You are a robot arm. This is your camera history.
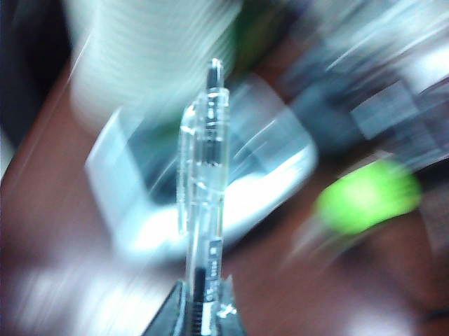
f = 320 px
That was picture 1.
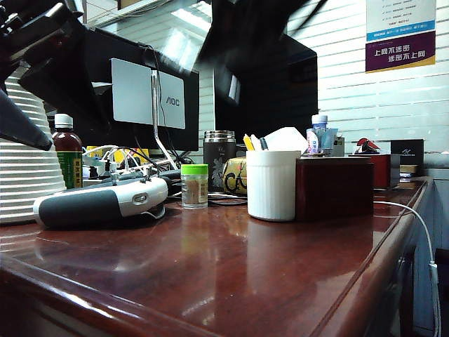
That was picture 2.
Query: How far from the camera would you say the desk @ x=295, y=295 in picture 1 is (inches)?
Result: 12.6 in
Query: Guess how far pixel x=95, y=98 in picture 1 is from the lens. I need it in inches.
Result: 14.1 in
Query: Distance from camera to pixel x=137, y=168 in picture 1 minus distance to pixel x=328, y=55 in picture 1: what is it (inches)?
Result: -6.7 in
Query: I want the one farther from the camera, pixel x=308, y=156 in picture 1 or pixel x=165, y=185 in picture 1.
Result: pixel x=308, y=156 in picture 1
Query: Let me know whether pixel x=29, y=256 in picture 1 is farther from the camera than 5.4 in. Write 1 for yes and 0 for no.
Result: 1
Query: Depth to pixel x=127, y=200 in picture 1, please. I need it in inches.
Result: 11.6 in
